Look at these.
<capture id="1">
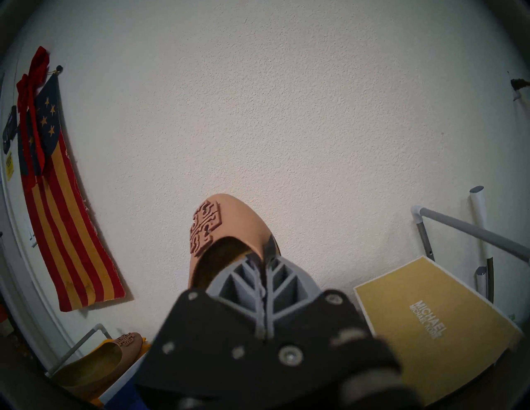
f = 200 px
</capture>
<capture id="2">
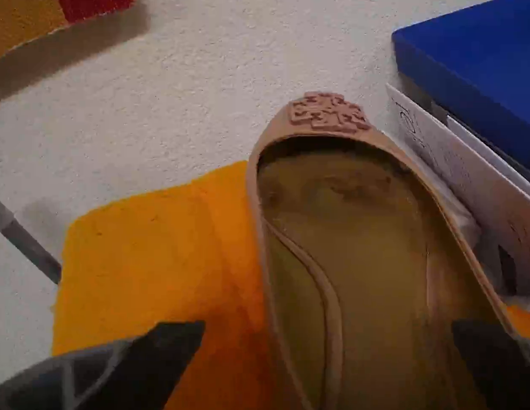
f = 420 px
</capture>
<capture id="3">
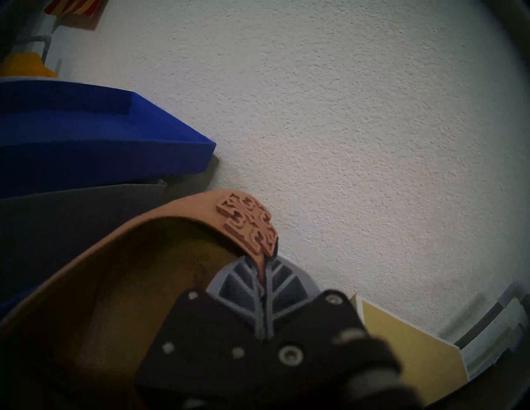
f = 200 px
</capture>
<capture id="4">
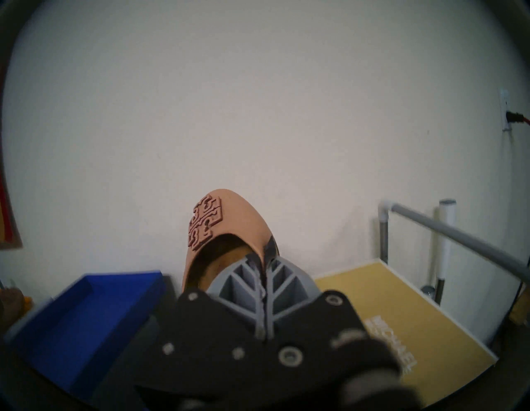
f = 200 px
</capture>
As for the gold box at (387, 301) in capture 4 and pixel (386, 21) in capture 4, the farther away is pixel (386, 21) in capture 4.
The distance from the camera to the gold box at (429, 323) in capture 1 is 19.7 centimeters.
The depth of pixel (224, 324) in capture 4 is 6.2 centimeters.
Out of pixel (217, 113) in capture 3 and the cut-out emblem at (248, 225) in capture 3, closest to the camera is the cut-out emblem at (248, 225) in capture 3.
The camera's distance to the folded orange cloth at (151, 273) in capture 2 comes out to 19.3 centimeters.
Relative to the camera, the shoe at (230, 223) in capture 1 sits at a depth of 13.9 centimeters.
